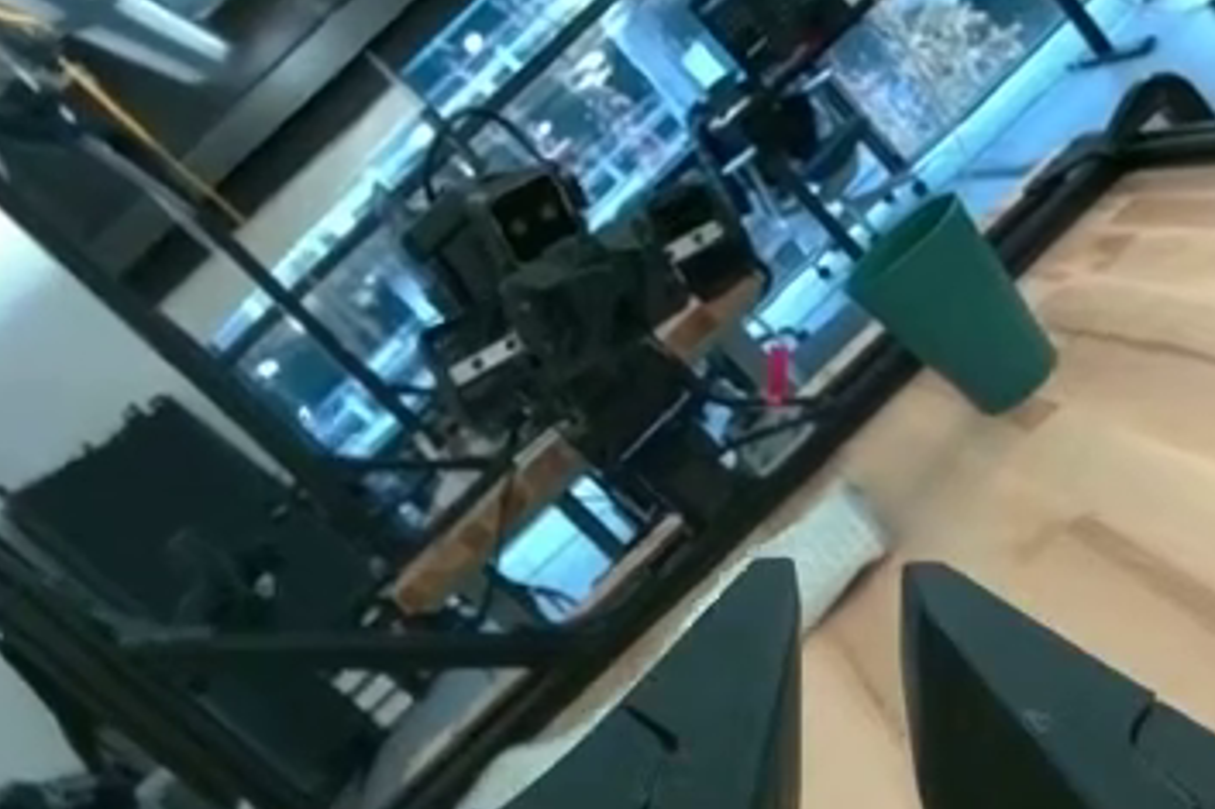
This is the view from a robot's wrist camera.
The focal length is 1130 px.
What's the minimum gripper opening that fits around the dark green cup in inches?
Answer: 2.5 inches
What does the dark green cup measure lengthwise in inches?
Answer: 4.8 inches
